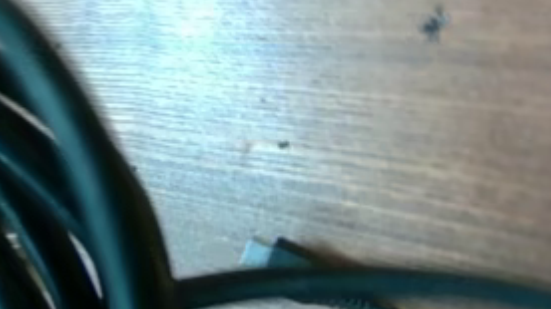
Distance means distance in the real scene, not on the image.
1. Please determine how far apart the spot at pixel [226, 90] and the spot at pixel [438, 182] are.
3.8 inches
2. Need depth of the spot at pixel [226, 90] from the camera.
11.6 inches
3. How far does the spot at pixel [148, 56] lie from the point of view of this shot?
12.3 inches
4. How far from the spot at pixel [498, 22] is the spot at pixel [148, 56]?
6.0 inches
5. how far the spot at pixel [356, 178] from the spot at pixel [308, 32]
2.5 inches
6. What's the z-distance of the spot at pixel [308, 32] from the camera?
11.0 inches
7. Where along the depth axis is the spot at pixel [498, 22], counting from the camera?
9.9 inches
